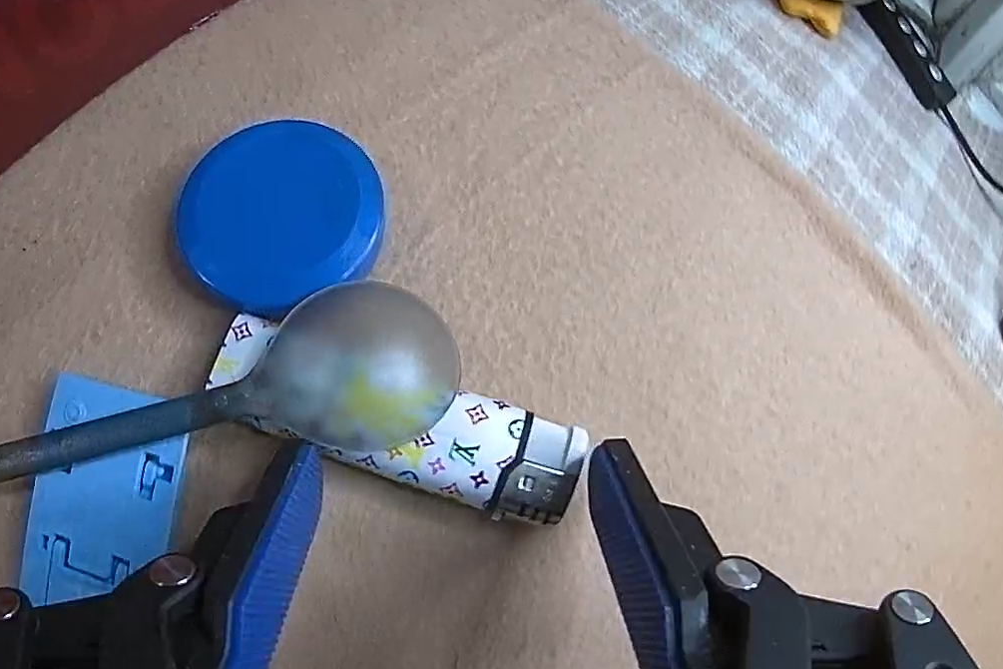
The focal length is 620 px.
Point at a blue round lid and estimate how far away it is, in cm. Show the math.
Pixel: (280, 210)
Opposite edges: (184, 260), (375, 168)
Size in the image = √((375 − 184)² + (260 − 168)²) = 212 px
True size ≈ 4.9 cm
Distance = focal length × true size / size in the image = 620 × 4.9 / 212 = 14.3 cm
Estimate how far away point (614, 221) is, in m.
0.16
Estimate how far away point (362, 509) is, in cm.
12.6
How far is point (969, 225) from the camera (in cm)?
18.4
